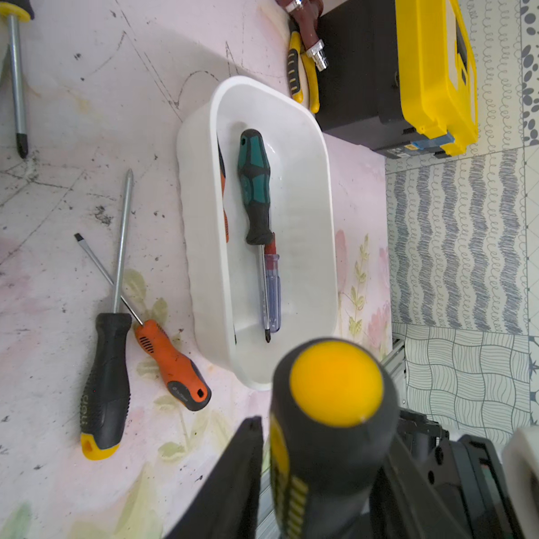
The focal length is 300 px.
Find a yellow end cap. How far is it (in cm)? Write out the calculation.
Pixel: (335, 382)
Edge pixels: (290, 384), (383, 384)
Span in the image = 383 - 290 = 93 px
True span ≈ 1.9 cm
Distance from the camera = focal length · true span / span in the image = 300 · 1.9 / 93 = 6.1 cm
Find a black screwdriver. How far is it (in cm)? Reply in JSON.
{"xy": [105, 374], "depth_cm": 19.8}
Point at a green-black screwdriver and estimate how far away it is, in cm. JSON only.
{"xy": [254, 187], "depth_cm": 30.0}
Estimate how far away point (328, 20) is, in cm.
41.0
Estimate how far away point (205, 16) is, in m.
0.288
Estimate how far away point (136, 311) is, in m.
0.235
